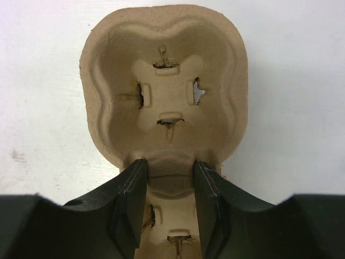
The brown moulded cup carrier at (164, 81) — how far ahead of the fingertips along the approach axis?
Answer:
56 mm
